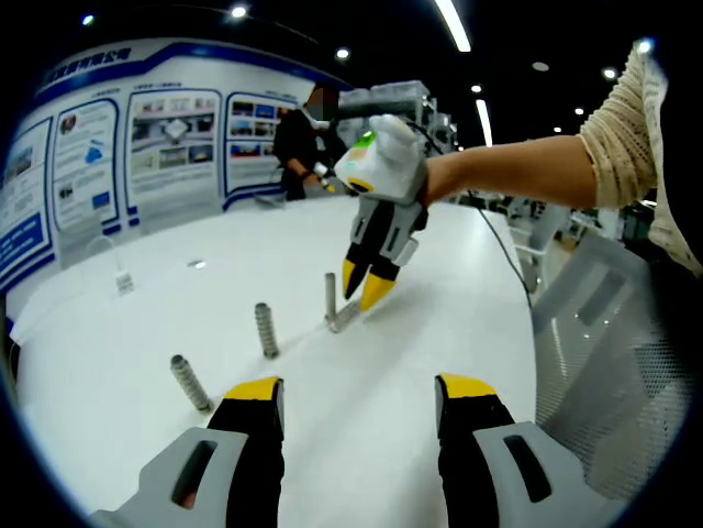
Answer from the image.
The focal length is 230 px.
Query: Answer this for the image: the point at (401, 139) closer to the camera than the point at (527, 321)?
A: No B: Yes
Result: B
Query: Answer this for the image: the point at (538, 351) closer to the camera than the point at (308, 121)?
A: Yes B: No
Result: A
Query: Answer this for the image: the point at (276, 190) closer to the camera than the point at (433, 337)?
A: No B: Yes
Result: A
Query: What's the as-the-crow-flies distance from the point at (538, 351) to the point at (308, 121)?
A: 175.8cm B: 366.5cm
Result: A
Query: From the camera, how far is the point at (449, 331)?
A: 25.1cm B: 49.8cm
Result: A
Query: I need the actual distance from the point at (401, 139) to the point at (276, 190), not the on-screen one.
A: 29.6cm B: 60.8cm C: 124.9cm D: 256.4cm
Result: D
